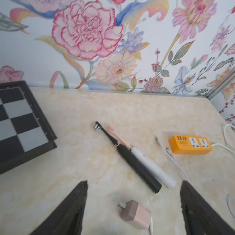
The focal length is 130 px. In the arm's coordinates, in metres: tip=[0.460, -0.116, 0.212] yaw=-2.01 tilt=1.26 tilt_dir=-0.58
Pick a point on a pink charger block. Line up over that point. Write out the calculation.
Pink charger block: pixel (135, 214)
Where the gripper would land: (87, 223)
Offset right in the image ≈ 0.073 m
Offset up in the image ≈ 0.012 m
Image right, in the arm's axes = (cos(yaw), sin(yaw)) = (cos(-2.01), sin(-2.01)) = (-0.425, -0.905)
Image up, in the arm's axes = (-sin(yaw), cos(yaw)) = (0.905, -0.425)
Move = offset right × image right + offset up × image up = 0.073 × (-0.425, -0.905) + 0.012 × (0.905, -0.425) = (-0.020, -0.071) m
New position = tip + move = (0.460, -0.116) + (-0.020, -0.071) = (0.440, -0.187) m
Distance to move = √((-0.020)² + (-0.071)²) = 0.074 m
Lined up to begin with (within 0.02 m)? 0.074 ≥ 0.02, so no
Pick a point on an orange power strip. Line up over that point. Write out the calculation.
Orange power strip: pixel (190, 144)
Where the gripper would land: (87, 223)
Offset right in the image ≈ 0.270 m
Offset up in the image ≈ 0.197 m
Image right, in the arm's axes = (cos(yaw), sin(yaw)) = (cos(-2.01), sin(-2.01)) = (-0.425, -0.905)
Image up, in the arm's axes = (-sin(yaw), cos(yaw)) = (0.905, -0.425)
Move = offset right × image right + offset up × image up = 0.270 × (-0.425, -0.905) + 0.197 × (0.905, -0.425) = (0.064, -0.328) m
New position = tip + move = (0.460, -0.116) + (0.064, -0.328) = (0.524, -0.444) m
Distance to move = √(0.064² + (-0.328)²) = 0.334 m
Lined up to begin with (within 0.02 m)? 0.334 ≥ 0.02, so no
